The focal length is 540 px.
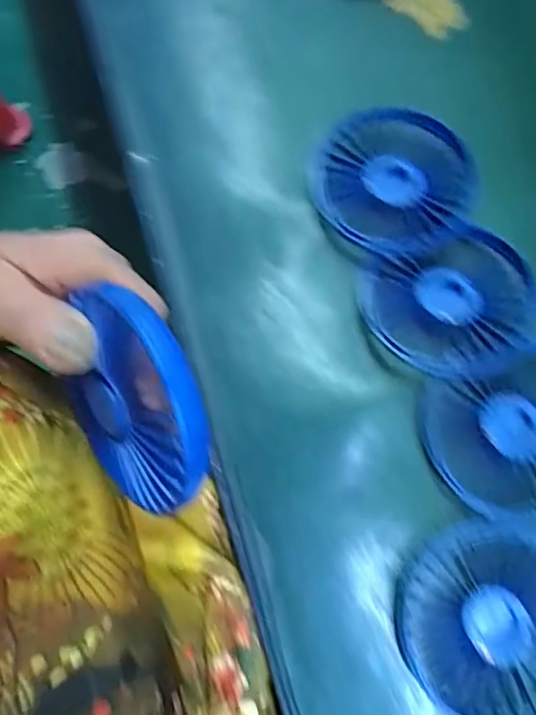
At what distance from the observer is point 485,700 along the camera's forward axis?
256 millimetres

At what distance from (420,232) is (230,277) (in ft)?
0.356

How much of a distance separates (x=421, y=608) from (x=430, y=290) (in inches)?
6.24

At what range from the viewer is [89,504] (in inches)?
8.41

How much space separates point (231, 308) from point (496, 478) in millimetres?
162

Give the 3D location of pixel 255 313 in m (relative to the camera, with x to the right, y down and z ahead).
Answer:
(-0.007, -0.025, 0.295)

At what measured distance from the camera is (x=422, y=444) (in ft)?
0.922

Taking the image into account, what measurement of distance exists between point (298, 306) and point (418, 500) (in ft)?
0.387

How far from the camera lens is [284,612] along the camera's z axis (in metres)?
0.278

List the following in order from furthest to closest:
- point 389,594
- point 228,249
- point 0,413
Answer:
point 228,249 → point 389,594 → point 0,413

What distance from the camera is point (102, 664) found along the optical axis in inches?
7.13

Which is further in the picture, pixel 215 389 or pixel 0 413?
pixel 215 389

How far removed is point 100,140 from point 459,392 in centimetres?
95.8

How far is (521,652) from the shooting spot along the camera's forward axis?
0.257 meters

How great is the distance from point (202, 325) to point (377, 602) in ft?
0.543

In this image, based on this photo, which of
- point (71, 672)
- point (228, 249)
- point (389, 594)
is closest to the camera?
point (71, 672)

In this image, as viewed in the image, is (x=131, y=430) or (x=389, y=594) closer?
(x=131, y=430)

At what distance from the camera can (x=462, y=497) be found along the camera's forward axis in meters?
0.274

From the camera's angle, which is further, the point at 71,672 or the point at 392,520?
the point at 392,520

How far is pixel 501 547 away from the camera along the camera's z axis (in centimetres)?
26.5

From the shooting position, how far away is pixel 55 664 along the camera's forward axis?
0.567ft

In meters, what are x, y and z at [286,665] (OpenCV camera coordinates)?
(0.009, 0.148, 0.272)

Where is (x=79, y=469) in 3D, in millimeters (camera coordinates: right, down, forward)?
(-75, 44, 218)
